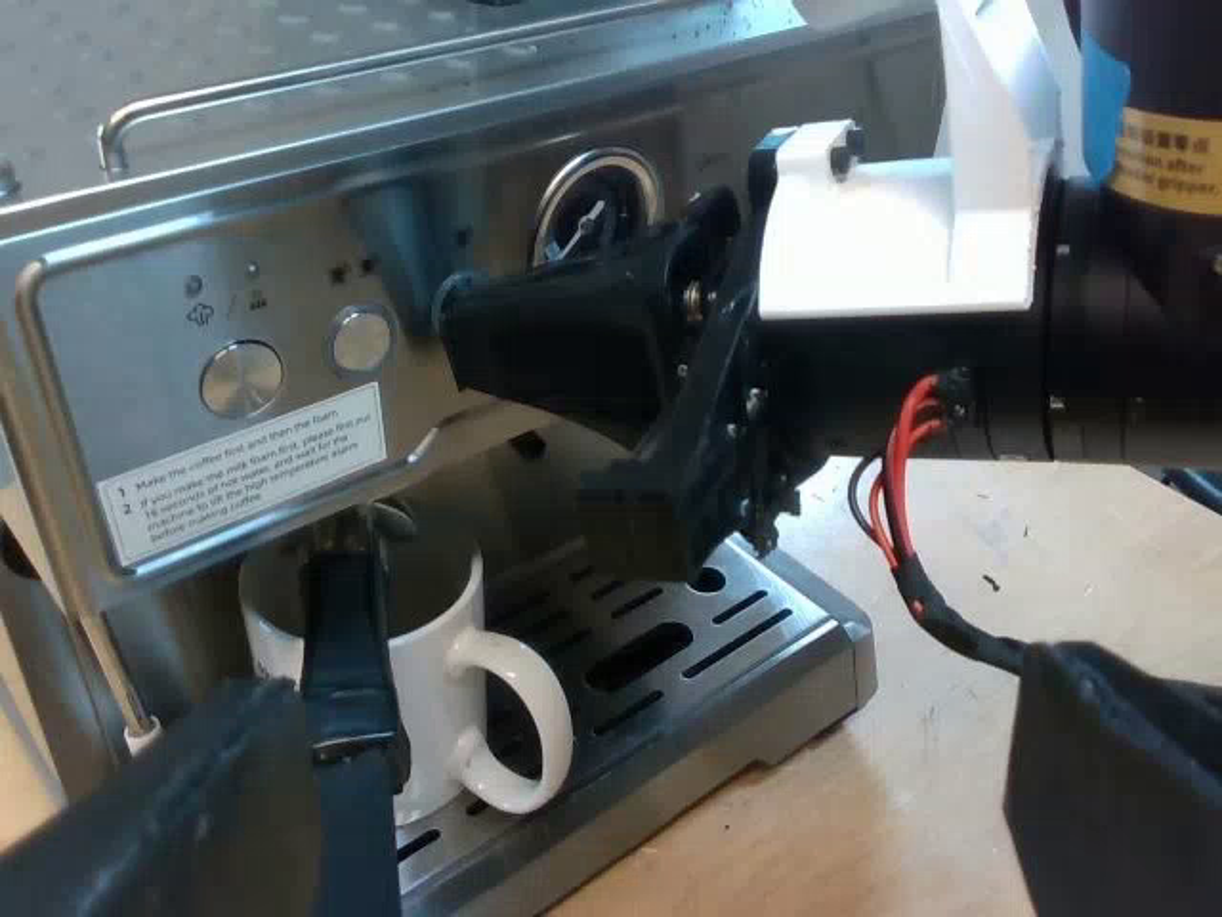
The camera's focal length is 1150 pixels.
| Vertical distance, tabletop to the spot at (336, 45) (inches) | 12.7 |
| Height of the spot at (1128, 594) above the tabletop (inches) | 0.0 |
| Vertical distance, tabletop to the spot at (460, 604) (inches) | 5.9 |
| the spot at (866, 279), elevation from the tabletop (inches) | 12.6 |
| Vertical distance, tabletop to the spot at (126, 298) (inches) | 11.8 |
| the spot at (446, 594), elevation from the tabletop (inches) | 5.8 |
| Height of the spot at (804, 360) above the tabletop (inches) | 11.9 |
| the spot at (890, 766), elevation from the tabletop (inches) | 0.0 |
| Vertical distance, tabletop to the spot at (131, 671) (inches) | 4.5 |
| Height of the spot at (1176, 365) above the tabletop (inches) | 12.5 |
